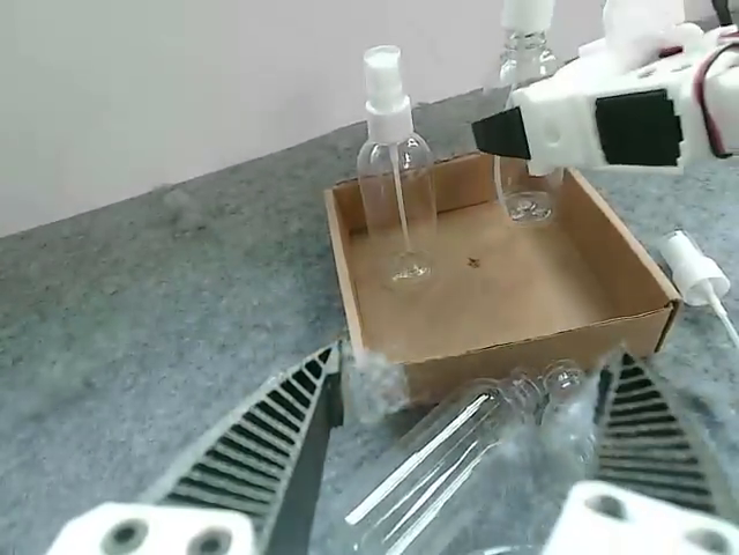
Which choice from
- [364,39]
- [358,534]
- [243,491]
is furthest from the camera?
[364,39]

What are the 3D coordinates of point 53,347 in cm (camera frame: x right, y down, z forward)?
(-20.3, 4.5, 33.7)

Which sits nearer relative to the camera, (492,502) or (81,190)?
(492,502)

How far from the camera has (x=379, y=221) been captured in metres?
0.299

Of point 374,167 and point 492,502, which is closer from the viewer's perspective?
point 492,502

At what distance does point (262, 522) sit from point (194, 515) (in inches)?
0.40

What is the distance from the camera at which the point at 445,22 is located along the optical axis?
44.3 cm

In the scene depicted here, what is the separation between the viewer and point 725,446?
0.756ft

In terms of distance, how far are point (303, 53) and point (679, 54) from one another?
0.311 metres

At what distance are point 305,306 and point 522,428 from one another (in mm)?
148

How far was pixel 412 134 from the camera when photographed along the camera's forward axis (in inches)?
10.62

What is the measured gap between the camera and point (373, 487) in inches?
9.51

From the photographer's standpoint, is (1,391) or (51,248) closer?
(1,391)

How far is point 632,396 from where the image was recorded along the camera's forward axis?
0.331ft

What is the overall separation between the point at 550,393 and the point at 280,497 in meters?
0.204

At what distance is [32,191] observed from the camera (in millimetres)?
422

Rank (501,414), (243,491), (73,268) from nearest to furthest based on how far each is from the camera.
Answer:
(243,491) < (501,414) < (73,268)

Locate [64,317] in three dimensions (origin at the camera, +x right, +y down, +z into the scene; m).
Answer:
(-0.206, 0.027, 0.355)

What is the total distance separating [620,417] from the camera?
9.6 cm

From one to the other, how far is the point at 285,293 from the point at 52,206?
23.9 cm

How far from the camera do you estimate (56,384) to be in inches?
12.37

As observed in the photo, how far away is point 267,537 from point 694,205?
1.177 ft

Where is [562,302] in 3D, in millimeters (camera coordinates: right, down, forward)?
(111, 14, 300)
